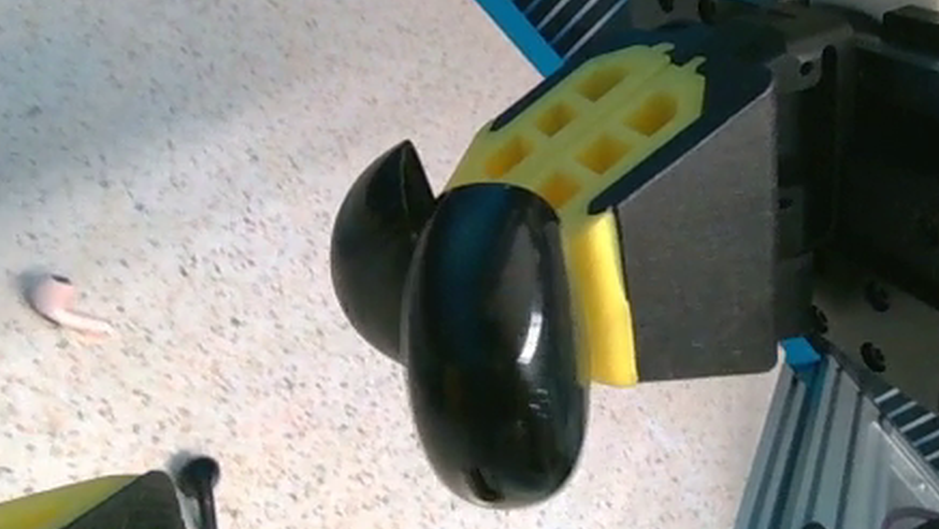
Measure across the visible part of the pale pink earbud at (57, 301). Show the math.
True span: about 2.7 cm
Endpoints: (38, 279), (85, 332)
Span in pixels = sqrt((85 - 38)^2 + (332 - 279)^2) = 71 px
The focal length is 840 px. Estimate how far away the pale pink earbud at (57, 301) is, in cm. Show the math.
Distance from the camera = focal length * true span / span in pixels = 840 * 2.7 / 71 = 31.9 cm
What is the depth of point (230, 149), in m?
0.43
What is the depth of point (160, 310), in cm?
35.6
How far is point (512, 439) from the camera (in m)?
0.10
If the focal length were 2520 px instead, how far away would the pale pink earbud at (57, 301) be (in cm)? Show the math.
Distance from the camera = focal length * true span / span in pixels = 2520 * 2.7 / 71 = 95.8 cm
